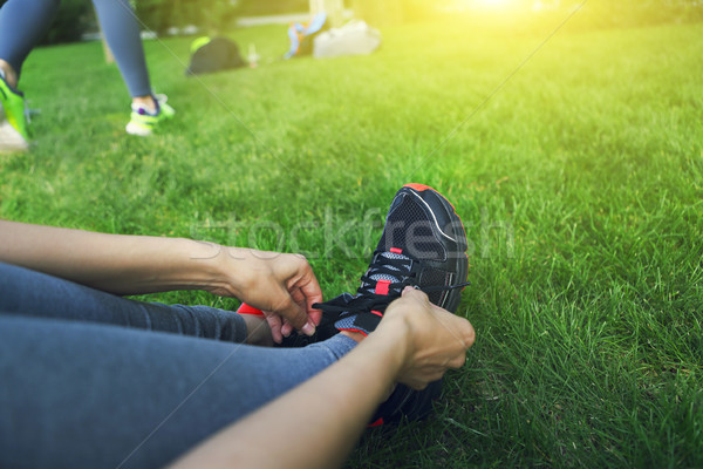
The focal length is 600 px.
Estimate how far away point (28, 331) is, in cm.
34.6
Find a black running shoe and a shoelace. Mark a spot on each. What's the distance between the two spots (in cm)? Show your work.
Black running shoe: pixel (398, 266), depth ≈ 62.0 cm
Shoelace: pixel (369, 285), depth ≈ 60.7 cm
Offset in the image plane ≈ 3.6 cm
Depth offset = 62.0 - 60.7 = 1.3 cm
Distance = √(offset in the image plane² + depth offset²) = √(3.6² + 1.3²) = 3.8 cm
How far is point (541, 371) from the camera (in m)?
0.535
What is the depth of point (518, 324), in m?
0.588
